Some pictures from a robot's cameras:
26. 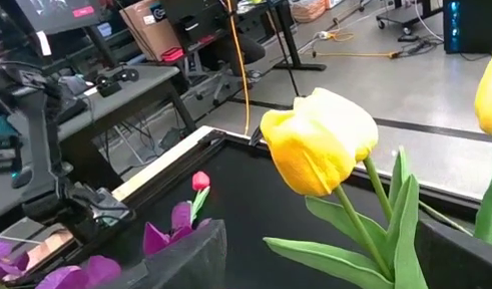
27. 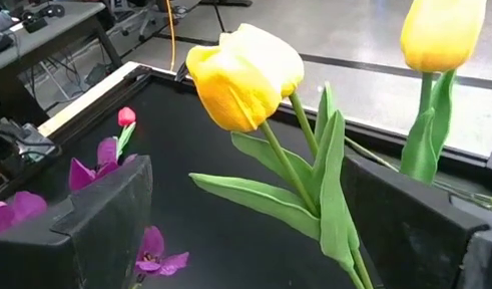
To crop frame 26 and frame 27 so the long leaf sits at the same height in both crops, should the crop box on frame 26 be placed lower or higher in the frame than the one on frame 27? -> lower
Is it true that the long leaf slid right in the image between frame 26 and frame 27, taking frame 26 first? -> no
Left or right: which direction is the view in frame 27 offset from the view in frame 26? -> right
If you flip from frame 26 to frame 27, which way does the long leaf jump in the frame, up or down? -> up
